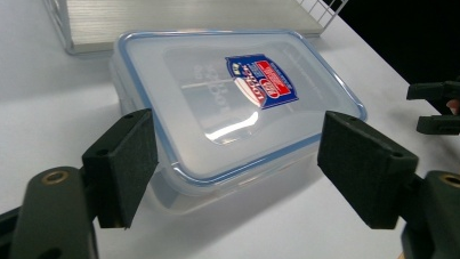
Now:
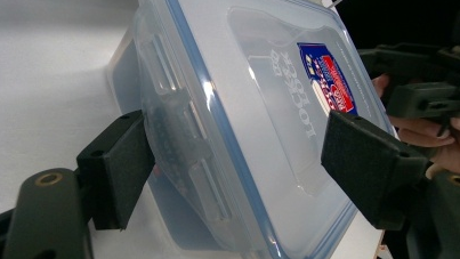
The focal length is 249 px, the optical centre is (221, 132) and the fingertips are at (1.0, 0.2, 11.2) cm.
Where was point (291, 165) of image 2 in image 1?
[200, 124]
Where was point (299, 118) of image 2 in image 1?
[215, 101]
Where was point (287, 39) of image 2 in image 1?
[215, 57]
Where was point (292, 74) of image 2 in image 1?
[214, 76]
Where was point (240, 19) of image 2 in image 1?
[173, 54]
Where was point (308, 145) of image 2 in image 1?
[220, 115]
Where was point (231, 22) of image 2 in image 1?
[163, 55]
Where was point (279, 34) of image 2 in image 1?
[207, 55]
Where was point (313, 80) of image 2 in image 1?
[236, 77]
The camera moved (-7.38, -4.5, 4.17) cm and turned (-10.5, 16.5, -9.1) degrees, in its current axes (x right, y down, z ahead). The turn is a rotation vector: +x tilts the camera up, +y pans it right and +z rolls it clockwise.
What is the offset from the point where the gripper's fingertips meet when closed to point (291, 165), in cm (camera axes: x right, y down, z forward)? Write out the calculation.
Same point in image 1: (200, 124)
Lens distortion: small
With the camera's turn undone = (200, 124) rotated by (10.5, -16.5, 9.1) degrees = (128, 66)
Shift in x = 128 - 291 = -163 px
Pixels from centre = 128 - 221 = -93 px
Depth = (focal length * move right - pixels from centre * move ahead) / shift = (249 * (-7.38) - (-93) * 4.17) / (-163) = (-1837.62 - (-387.81)) / (-163) = -1449.81 / (-163) = 8.9 cm
Right of the camera = (x - centre x) * depth / focal length = (291 - 221) * 8.9 / 249 = 2.5 cm
Down from the camera = (y - centre y) * depth / focal length = (165 - 132) * 8.9 / 249 = 1.2 cm
From the fingertips = (right, down, depth) - fingertips = (2.5, 1.2, 8.9) - (1.0, 0.2, 11.2) = (1.5, 1.0, -2.3) cm
Between the fingers? yes
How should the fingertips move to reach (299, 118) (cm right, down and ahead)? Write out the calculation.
Same point in image 1: (215, 101)
Lens distortion: small
With the camera's turn undone = (215, 101) rotated by (10.5, -16.5, 9.1) degrees = (148, 43)
Shift in x = 148 - 299 = -151 px
Pixels from centre = 148 - 221 = -73 px
Depth = (focal length * move right - pixels from centre * move ahead) / shift = (249 * (-7.38) - (-73) * 4.17) / (-151) = (-1837.62 - (-304.41)) / (-151) = -1533.21 / (-151) = 10.2 cm
Right of the camera = (x - centre x) * depth / focal length = (299 - 221) * 10.2 / 249 = 3.2 cm
Down from the camera = (y - centre y) * depth / focal length = (118 - 132) * 10.2 / 249 = -0.6 cm
From the fingertips = (right, down, depth) - fingertips = (3.2, -0.6, 10.2) - (1.0, 0.2, 11.2) = (2.2, -0.8, -1.0) cm
Between the fingers? maybe
